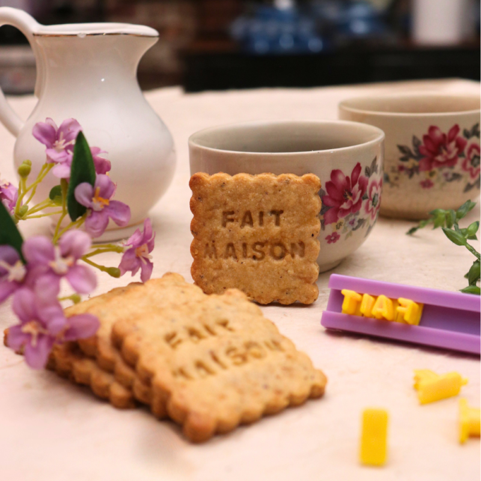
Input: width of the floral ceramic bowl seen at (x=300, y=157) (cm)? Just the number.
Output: 10.1
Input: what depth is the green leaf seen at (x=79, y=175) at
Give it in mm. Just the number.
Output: 411
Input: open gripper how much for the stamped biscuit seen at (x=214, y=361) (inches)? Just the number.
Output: 2.4
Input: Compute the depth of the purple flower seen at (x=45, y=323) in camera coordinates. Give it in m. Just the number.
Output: 0.368
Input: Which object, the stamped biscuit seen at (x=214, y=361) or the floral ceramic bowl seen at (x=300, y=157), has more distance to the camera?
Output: floral ceramic bowl
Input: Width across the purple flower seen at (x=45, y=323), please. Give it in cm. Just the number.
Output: 3.5
